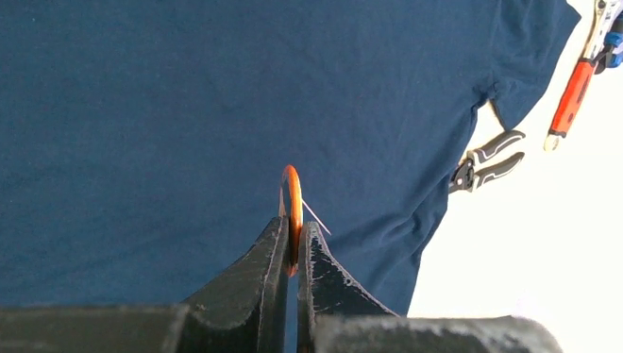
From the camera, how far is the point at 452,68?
About 0.411 m
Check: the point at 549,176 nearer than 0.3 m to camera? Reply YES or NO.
NO
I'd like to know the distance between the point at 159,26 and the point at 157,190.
About 0.114 m
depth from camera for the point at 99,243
About 0.290 m
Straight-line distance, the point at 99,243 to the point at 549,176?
About 0.595 m
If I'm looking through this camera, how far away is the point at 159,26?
About 0.259 m
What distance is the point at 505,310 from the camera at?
About 0.677 m
